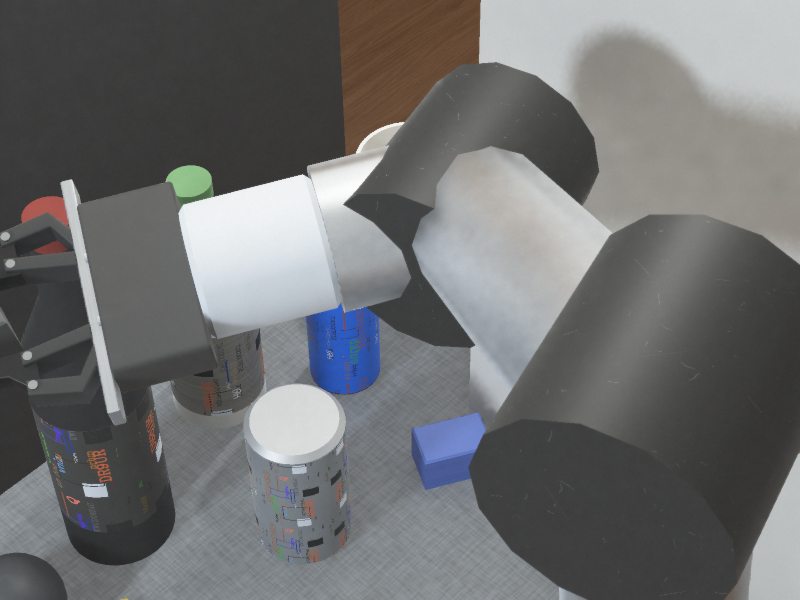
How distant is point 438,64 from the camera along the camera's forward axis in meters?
2.834

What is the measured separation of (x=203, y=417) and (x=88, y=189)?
0.490 meters

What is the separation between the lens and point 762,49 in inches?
31.94

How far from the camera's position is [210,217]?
0.768 m

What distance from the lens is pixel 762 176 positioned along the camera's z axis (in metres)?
0.862

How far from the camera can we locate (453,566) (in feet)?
3.698

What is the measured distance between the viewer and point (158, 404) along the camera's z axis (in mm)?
1226

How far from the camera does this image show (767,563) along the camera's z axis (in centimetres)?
106.1

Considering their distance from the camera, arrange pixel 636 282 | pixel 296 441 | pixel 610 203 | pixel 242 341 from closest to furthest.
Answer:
pixel 636 282
pixel 610 203
pixel 296 441
pixel 242 341

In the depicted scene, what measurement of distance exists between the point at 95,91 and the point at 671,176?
789mm

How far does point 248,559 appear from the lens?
1.133 meters

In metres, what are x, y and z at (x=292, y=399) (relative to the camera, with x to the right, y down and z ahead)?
(-0.070, 0.065, 1.071)

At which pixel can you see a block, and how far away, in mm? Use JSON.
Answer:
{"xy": [446, 449], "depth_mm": 1153}

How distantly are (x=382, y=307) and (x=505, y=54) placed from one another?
0.220 meters

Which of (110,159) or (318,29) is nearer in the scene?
(110,159)

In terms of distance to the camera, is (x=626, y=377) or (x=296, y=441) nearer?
(x=626, y=377)

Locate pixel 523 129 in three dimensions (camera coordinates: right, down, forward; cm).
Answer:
(5.8, -8.0, 77.4)

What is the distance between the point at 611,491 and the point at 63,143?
1125 mm
